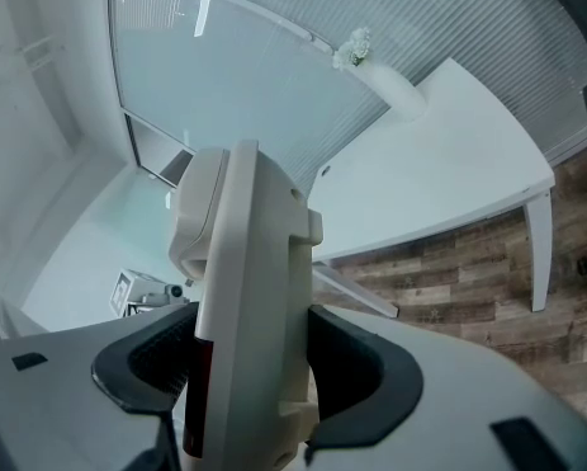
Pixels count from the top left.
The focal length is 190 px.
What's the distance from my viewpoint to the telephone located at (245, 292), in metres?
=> Looks like 0.077 metres.
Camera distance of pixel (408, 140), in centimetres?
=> Pixel (408, 140) sits about 44.5 centimetres away.
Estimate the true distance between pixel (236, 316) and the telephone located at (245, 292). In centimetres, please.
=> approx 1.0 centimetres
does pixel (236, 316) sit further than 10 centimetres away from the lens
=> no
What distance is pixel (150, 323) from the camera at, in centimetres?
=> Estimated at 6.5 centimetres.
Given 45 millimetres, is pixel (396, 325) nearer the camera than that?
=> no
